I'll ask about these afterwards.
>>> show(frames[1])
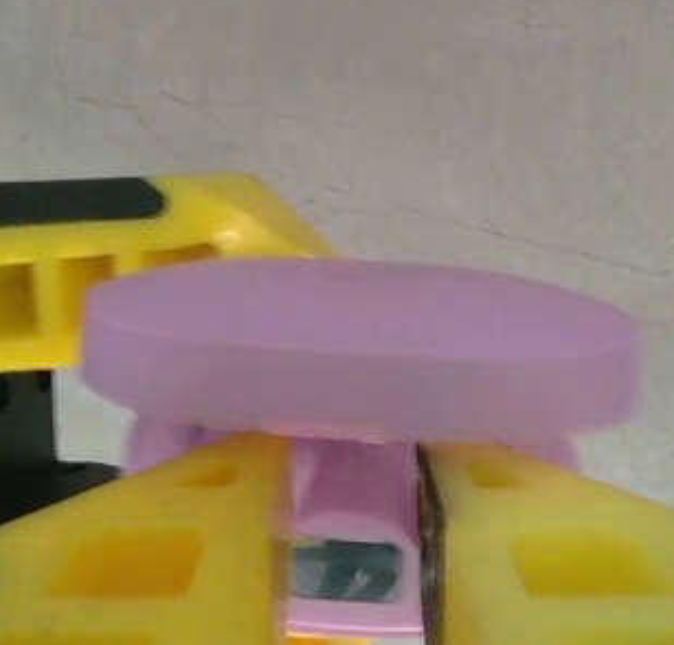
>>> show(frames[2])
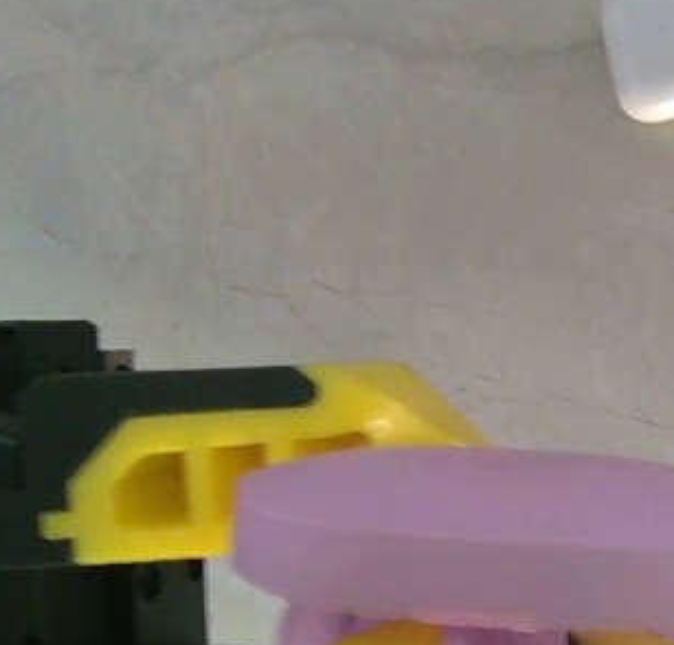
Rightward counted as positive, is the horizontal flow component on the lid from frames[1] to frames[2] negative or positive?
positive
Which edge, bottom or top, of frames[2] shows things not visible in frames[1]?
top
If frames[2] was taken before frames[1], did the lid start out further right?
yes
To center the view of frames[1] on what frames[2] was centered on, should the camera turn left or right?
left
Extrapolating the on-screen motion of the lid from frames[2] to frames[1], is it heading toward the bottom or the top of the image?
the top
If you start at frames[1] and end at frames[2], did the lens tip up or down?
up
